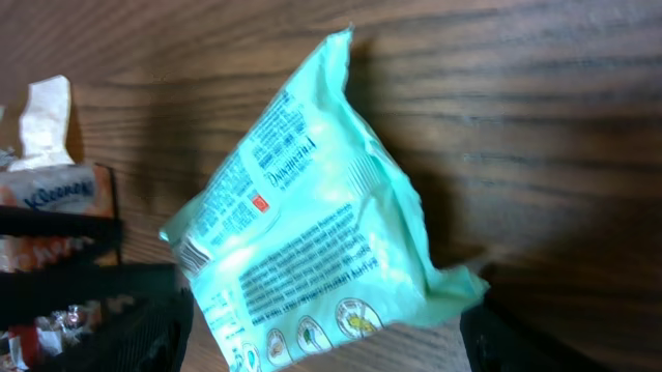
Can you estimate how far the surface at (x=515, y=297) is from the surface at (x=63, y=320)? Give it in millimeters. Just about 267mm.
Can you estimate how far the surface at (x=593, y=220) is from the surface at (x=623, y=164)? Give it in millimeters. Just about 14mm.
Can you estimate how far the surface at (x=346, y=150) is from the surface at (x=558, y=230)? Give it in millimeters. Just about 56mm.
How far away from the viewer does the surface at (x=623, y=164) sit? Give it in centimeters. Close to 7.4cm.
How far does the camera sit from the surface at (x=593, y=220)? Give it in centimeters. It's about 7.9cm away.
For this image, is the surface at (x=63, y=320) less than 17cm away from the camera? No
